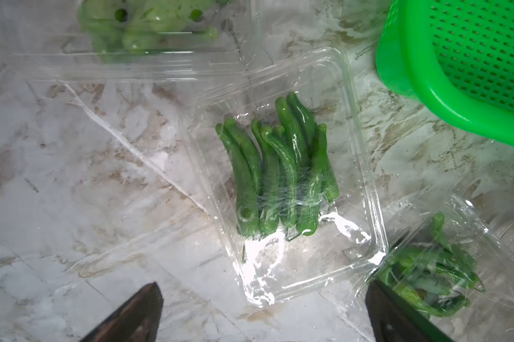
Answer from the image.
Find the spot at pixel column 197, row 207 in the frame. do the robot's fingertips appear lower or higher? Lower.
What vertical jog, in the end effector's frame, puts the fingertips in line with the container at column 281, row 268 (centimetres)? Down: 11.6 cm.
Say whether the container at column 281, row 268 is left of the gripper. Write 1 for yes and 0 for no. 0
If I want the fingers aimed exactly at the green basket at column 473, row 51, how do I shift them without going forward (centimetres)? Right: 20.7 cm, up: 9.5 cm.
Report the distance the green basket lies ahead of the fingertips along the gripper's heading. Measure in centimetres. About 17.5 cm.
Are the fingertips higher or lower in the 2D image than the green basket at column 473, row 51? Lower.
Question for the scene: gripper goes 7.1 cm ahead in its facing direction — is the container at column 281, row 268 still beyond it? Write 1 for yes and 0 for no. 1
